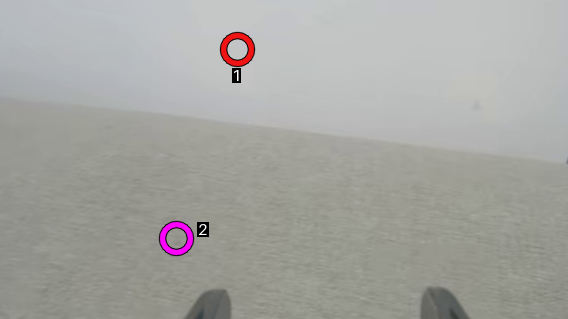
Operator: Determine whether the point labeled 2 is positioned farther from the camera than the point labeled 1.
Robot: nope
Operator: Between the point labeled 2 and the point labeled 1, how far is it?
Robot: 31.2 cm
